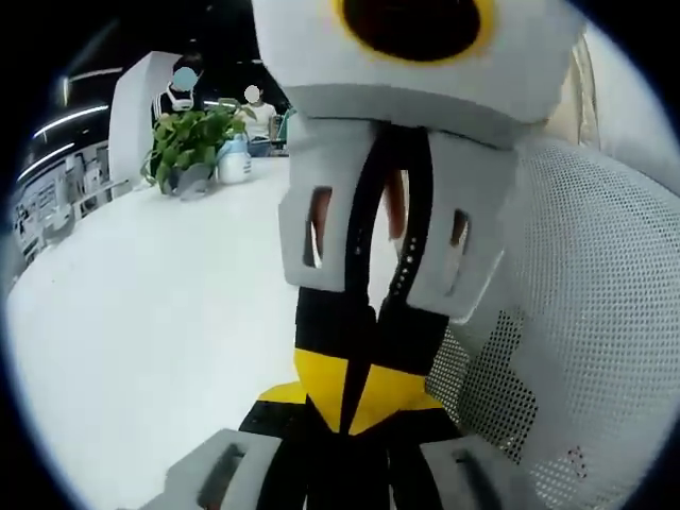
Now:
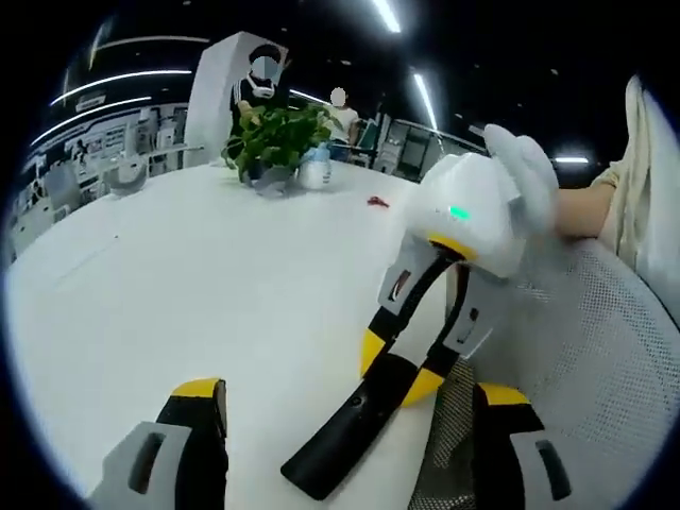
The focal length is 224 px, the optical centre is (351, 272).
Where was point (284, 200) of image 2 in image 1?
[207, 198]
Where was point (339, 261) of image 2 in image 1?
[268, 235]
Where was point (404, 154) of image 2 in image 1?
hidden
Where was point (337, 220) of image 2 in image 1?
[262, 202]
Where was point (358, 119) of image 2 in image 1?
[276, 114]
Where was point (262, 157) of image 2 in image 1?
[180, 163]
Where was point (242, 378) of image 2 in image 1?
[176, 383]
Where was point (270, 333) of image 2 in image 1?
[199, 323]
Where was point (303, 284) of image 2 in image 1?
[230, 264]
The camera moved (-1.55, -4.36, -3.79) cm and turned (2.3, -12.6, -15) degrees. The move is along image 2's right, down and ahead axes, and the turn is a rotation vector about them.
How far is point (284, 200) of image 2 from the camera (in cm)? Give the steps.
In image 1: (207, 198)
Lens distortion: too large to triangulate
Estimated depth ≈ 55.7 cm
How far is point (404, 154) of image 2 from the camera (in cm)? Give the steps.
In image 1: hidden, so can't triangulate
Estimated depth ≈ 484.7 cm
